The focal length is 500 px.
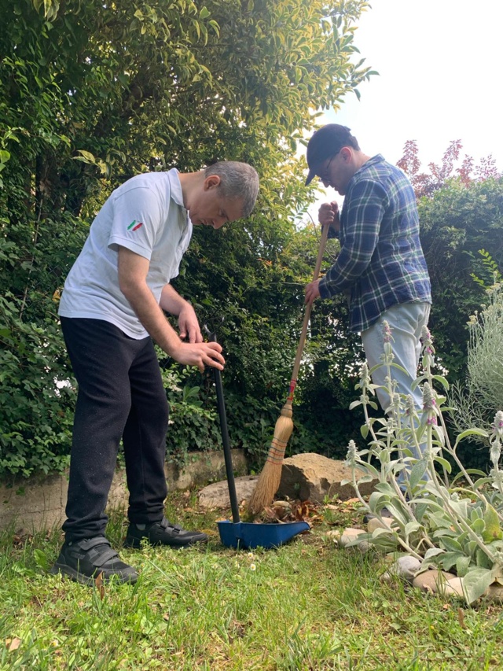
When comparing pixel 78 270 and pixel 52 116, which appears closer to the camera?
pixel 78 270

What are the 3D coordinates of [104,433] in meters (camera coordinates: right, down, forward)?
(-0.69, 0.46, 2.37)

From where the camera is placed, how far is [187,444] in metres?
4.39

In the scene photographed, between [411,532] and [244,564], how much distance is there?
0.87 m

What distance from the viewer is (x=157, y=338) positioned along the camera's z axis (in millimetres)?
2400

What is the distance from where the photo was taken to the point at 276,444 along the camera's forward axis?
3.62 meters

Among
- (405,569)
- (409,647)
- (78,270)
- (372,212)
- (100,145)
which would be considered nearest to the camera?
(409,647)

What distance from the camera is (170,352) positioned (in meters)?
2.42

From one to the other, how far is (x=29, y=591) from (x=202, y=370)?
120cm

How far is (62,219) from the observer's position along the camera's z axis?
3986mm

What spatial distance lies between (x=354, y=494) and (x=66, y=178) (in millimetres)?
3543

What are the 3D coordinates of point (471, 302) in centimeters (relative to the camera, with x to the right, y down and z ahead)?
(215, -32, 491)

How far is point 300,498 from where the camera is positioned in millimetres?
4031

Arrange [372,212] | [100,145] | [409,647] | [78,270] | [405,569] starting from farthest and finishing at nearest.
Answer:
1. [100,145]
2. [372,212]
3. [78,270]
4. [405,569]
5. [409,647]

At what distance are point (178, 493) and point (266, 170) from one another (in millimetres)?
3299

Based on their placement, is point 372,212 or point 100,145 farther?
point 100,145

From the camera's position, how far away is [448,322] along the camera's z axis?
202 inches

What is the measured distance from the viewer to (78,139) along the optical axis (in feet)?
13.2

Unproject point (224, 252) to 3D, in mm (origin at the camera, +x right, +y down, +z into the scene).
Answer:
(-275, -837, 5078)

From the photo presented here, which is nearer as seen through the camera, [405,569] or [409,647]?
[409,647]

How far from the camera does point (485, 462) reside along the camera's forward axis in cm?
477

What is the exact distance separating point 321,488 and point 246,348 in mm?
1600

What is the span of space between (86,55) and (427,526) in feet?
12.9
